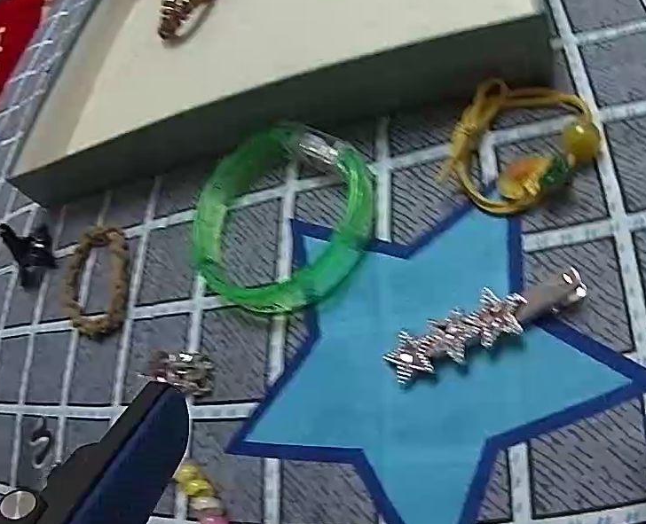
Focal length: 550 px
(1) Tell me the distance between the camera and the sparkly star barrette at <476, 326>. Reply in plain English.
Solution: Roughly 15.1 centimeters.
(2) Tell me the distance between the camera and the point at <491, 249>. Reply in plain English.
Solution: Roughly 16.7 centimeters.
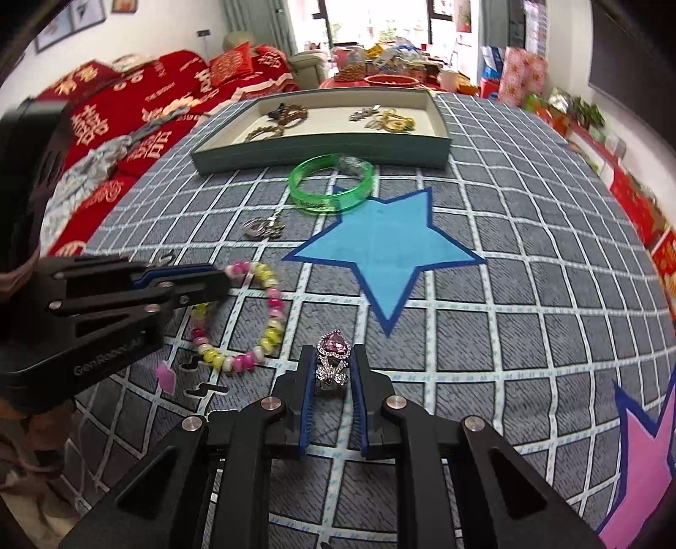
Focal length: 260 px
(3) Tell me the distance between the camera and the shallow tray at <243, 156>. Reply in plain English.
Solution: Roughly 24.5 centimeters.
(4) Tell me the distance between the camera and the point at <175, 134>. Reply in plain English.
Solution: Roughly 84.5 centimeters.
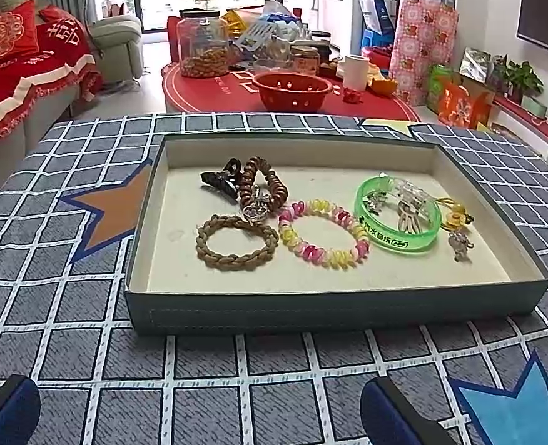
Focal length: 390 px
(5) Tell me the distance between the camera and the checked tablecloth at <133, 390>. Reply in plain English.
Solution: Roughly 17.5 centimeters.
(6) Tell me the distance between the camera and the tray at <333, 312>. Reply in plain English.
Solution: Roughly 20.8 centimeters.
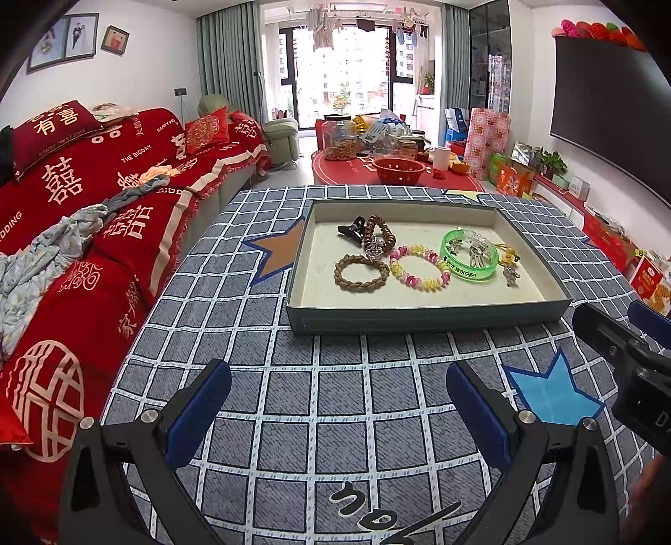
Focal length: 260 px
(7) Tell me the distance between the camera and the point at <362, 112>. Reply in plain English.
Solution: Roughly 382.3 centimeters.
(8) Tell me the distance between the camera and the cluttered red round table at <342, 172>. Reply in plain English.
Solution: Roughly 93.9 centimeters.
